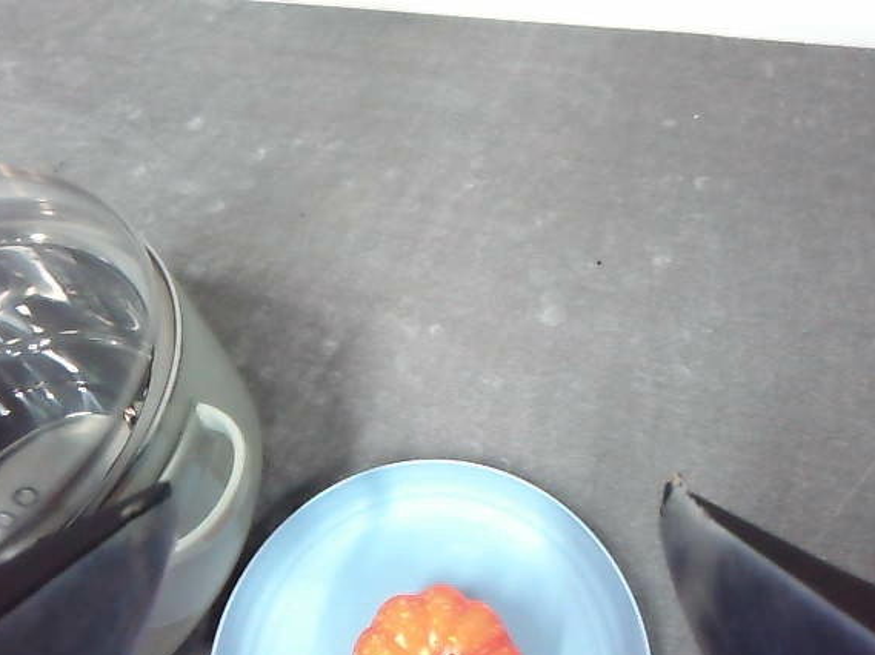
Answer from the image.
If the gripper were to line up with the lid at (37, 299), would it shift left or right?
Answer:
My answer: left.
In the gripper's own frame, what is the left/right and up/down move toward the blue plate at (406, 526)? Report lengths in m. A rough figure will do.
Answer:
The gripper should go 0.01 m left and 0.14 m down.
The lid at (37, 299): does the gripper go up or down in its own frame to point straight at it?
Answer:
In the tool frame, pointing straight at the lid at (37, 299) requires the gripper to move down.
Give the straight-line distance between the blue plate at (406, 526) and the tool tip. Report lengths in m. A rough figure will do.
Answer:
Something like 0.24 m.
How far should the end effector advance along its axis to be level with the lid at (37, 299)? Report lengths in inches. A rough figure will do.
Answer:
10 in more.
